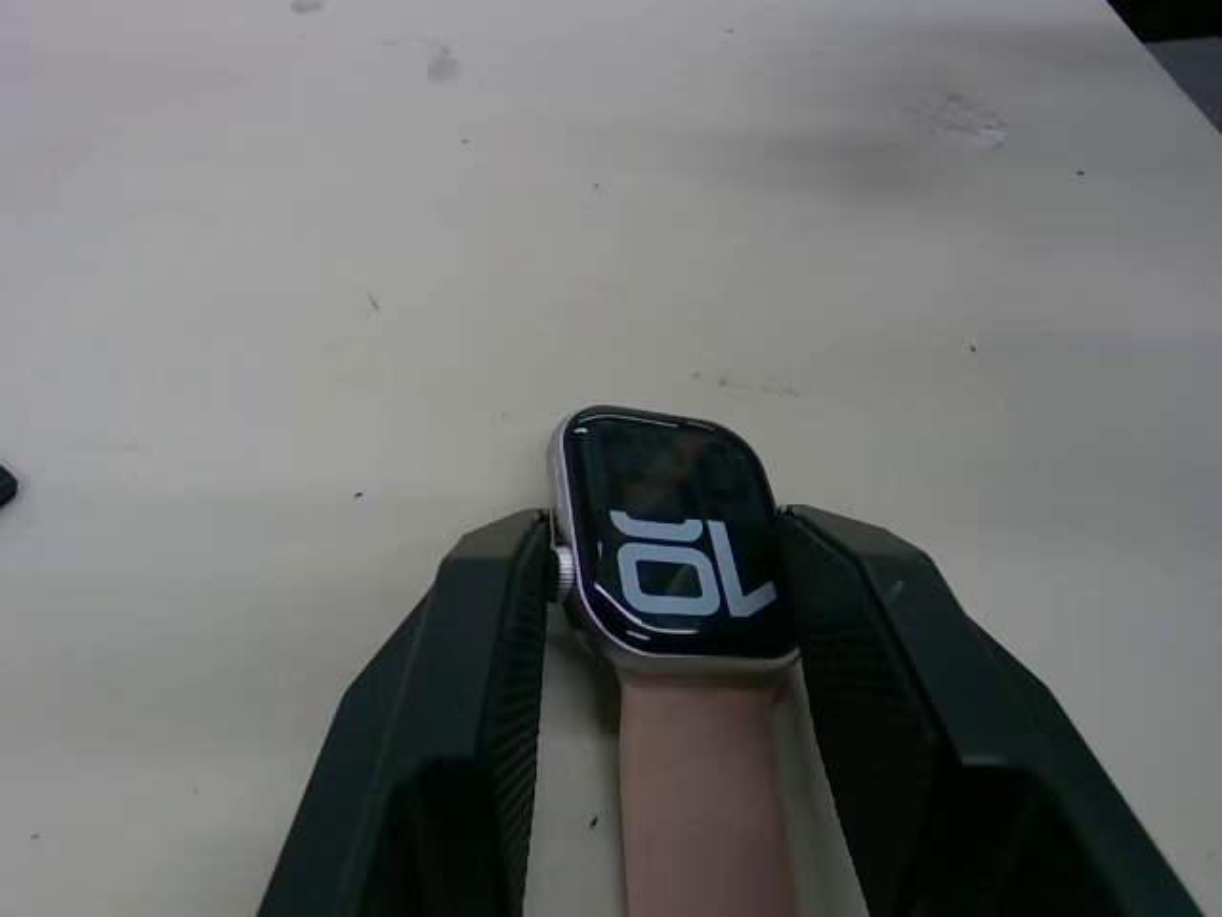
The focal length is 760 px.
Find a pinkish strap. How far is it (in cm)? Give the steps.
Position in the image: (707, 849)
Endpoints: (621, 794), (778, 794)
Apparent size = 778 - 621 = 157 px
True size ≈ 1.9 cm
Depth = focal length · true size / apparent size = 760 · 1.9 / 157 = 9.2 cm
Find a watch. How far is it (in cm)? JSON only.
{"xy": [663, 511], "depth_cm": 10.1}
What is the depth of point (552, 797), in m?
0.096
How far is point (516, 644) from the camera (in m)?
0.070
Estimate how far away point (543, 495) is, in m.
0.122
